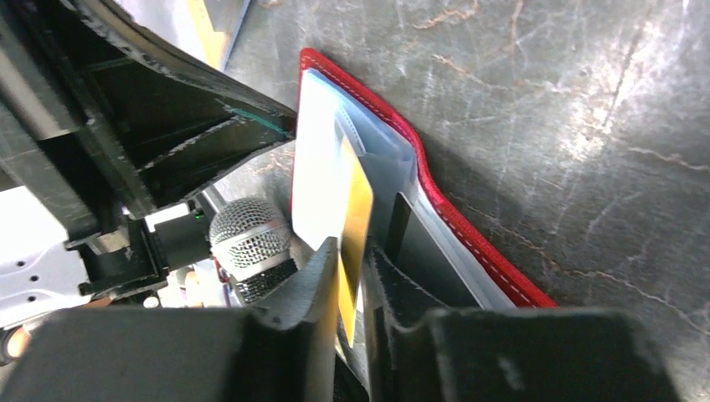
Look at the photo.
[request] Estimate how far from the lens the spot at pixel <658, 101> is. Tell me briefly.
[reply] I'd say 67 mm.
[request] Guess how far the spot at pixel <546, 292> is from the lens. Tell me briefly.
[reply] About 98 mm.
[request] Does the spot at pixel <547, 230> sit beyond the 60 mm mark from the camera? (Y/N)
[reply] Y.
[request] Depth estimate for the spot at pixel <277, 115>, please. Tell me briefly.
[reply] Estimated at 170 mm.
[request] Would you say the spot at pixel <449, 194> lies more than 63 mm from where the camera is? (Y/N)
[reply] Y.
